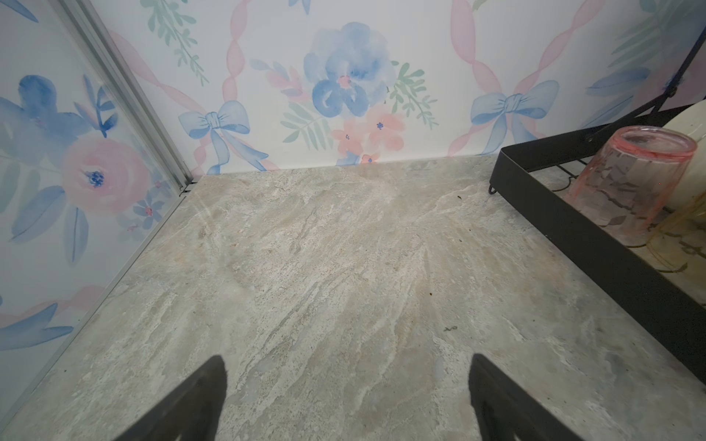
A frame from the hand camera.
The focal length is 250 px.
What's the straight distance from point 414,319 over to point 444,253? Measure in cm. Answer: 10.0 centimeters
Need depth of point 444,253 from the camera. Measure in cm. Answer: 32.9 centimeters
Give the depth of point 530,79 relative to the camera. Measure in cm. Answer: 42.4 centimeters
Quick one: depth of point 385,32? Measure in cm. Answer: 39.3 centimeters
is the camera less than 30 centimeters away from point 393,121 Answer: no
